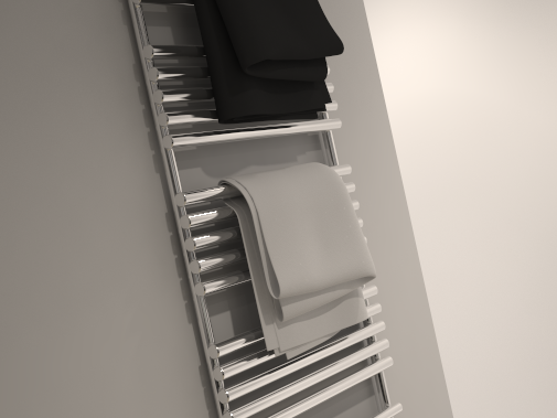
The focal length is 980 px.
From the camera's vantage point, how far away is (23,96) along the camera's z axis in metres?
1.33

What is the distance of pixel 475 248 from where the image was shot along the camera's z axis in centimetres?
343

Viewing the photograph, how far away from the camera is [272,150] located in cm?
174

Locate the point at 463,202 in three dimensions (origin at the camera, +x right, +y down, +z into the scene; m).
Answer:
(0.66, -0.02, 3.43)

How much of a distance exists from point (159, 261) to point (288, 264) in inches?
8.3

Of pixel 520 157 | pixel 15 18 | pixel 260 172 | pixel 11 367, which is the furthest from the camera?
pixel 520 157

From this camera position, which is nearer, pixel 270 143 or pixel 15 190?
pixel 15 190

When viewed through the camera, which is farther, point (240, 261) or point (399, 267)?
point (399, 267)

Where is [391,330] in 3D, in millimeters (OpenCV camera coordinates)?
(225, 243, 1948)

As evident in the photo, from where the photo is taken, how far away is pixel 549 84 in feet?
10.5

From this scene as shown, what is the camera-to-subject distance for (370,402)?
1.85 m

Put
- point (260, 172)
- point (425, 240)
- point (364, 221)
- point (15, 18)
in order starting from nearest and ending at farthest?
1. point (15, 18)
2. point (260, 172)
3. point (364, 221)
4. point (425, 240)

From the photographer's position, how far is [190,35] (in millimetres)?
1618

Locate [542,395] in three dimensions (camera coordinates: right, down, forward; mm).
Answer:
(913, 645, 3351)

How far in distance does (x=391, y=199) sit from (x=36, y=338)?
950 mm

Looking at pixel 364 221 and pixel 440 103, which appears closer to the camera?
pixel 364 221

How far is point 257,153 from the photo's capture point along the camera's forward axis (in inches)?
67.2

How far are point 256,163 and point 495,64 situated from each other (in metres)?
1.82

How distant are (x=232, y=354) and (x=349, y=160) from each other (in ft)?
1.76

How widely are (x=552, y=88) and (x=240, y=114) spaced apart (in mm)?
1926

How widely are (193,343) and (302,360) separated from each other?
220 millimetres

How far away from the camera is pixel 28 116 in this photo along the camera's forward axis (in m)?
1.33

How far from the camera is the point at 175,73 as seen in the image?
151 centimetres
